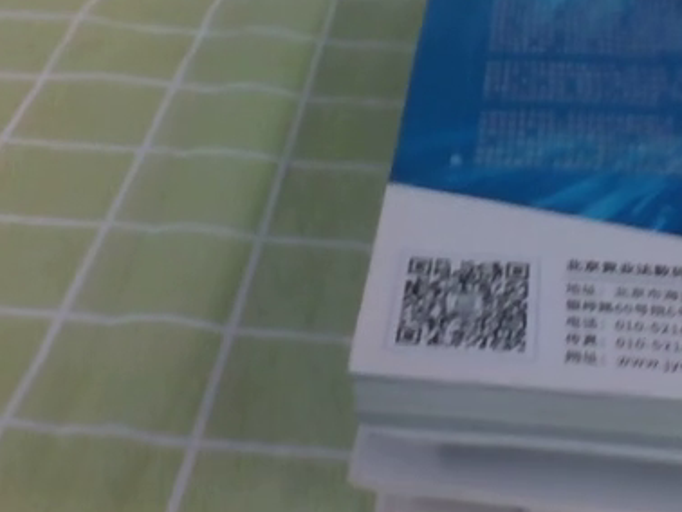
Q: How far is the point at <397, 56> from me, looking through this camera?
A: 418 mm
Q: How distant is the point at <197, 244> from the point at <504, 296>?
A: 129 mm
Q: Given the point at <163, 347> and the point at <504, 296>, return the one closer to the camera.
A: The point at <504, 296>
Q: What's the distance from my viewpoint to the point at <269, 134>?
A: 381 mm
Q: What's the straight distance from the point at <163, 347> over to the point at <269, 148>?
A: 95 mm
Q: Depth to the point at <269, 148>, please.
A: 375 mm
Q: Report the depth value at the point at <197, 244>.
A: 339 mm
